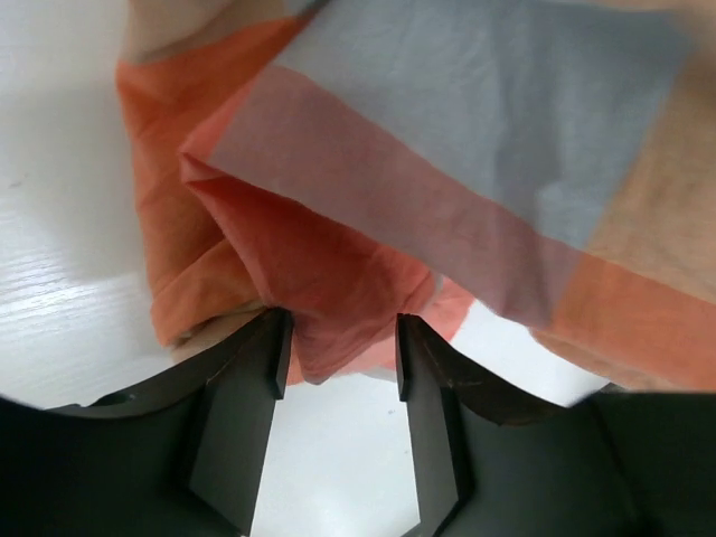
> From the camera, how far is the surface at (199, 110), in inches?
4.8
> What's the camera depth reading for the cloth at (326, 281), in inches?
5.7
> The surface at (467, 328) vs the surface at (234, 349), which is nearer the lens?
surface at (234, 349)
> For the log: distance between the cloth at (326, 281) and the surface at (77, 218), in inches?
2.9
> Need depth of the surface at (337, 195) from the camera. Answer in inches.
5.3
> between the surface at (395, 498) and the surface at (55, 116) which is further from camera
surface at (395, 498)
